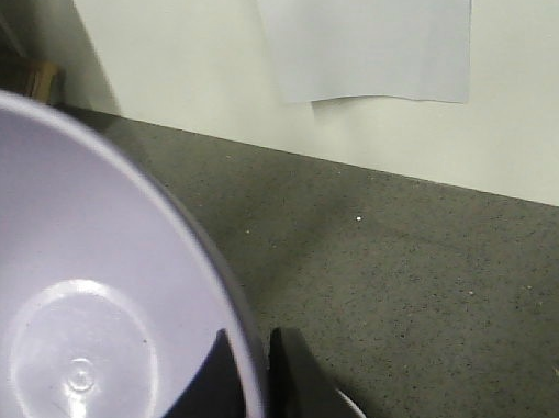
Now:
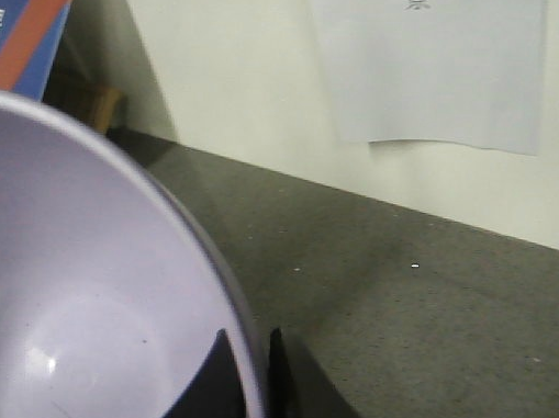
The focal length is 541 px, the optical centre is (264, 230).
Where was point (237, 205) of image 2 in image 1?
[186, 174]
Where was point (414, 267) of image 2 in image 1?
[358, 219]
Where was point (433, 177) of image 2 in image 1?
[371, 132]
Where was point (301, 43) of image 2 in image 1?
[236, 6]
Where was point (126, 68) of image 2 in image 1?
[61, 41]
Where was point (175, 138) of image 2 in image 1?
[116, 111]
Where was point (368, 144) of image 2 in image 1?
[310, 103]
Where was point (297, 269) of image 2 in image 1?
[248, 230]
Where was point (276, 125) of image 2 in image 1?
[218, 91]
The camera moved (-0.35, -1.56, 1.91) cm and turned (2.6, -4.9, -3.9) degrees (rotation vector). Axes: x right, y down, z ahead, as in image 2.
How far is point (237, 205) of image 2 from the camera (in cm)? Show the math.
In image 1: (186, 174)
Lens distortion: small
Without the rotation = (186, 174) rotated by (-2.6, 4.9, 3.9) degrees = (236, 196)
Parallax in y = 196 − 205 = -9 px, too small to triangulate
Estimated depth ≈ 78.5 cm
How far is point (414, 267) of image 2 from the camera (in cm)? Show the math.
In image 1: (358, 219)
Lens distortion: small
Without the rotation = (358, 219) rotated by (-2.6, 4.9, 3.9) degrees = (406, 252)
Parallax in y = 252 − 267 = -15 px
Pixels from centre = 252 − 230 = 22 px
Depth = (focal length × move down − pixels from centre × move ahead) / parallax = (541 × (-1.56) − 22 × 1.91) / (-15) = (-843.96 − 42.02) / (-15) = -885.98 / (-15) = 59.1 cm
